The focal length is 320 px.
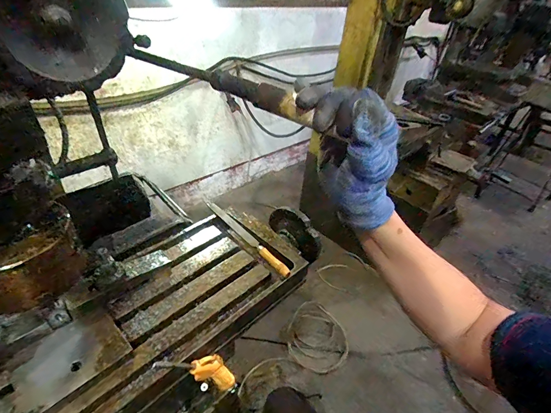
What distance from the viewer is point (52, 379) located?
0.42m

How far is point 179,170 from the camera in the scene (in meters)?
1.95

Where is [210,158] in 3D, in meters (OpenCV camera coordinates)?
(-0.420, -0.307, 2.079)

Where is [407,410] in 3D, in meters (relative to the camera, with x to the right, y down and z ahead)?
(0.549, 0.848, 1.342)

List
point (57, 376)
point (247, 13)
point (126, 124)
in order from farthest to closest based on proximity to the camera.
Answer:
point (247, 13), point (126, 124), point (57, 376)

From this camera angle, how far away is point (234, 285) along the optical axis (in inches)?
22.91

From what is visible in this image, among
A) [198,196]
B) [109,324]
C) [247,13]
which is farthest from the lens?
[198,196]

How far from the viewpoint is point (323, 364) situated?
1.42 meters

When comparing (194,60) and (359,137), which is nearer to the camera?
(359,137)

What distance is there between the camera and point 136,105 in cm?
157.9

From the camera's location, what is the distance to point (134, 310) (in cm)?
52.1

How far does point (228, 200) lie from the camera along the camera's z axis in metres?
2.37

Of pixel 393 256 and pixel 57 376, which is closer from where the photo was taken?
pixel 393 256

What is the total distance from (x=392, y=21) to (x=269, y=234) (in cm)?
110.4

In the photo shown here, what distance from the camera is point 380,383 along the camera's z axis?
1.40 meters

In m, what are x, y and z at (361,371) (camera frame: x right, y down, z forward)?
(0.380, 0.728, 1.419)

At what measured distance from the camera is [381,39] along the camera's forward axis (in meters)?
1.41

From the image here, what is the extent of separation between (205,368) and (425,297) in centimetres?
32.6

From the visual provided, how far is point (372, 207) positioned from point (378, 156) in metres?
0.06

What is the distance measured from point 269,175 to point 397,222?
90.96 inches

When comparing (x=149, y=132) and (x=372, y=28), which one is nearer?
(x=372, y=28)

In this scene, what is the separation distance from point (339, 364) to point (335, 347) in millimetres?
68

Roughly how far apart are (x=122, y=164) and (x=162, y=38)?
2.492 ft
